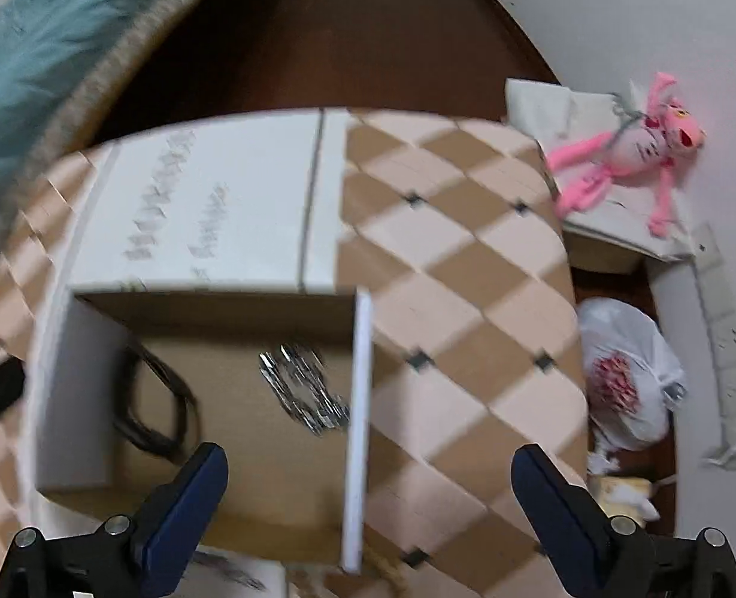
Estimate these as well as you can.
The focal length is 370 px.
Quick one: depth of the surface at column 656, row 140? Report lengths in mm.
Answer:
Roughly 484 mm
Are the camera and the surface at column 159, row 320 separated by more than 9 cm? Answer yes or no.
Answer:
Yes
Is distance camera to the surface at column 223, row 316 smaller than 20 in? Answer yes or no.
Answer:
Yes
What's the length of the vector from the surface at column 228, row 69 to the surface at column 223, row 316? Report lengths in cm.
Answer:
Roughly 128.6 cm
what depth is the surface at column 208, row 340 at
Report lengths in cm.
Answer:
Roughly 22.1 cm
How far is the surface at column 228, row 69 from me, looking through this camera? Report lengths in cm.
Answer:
Roughly 107.0 cm
